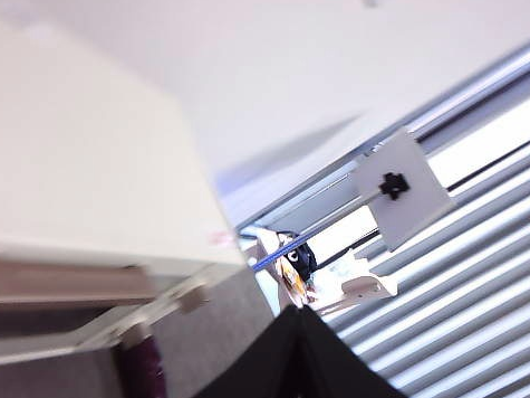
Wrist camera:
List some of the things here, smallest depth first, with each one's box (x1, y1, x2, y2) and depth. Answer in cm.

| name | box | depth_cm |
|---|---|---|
| white square panel | [351, 132, 453, 250] | 128.0 |
| black clamp knob | [379, 172, 409, 200] | 134.1 |

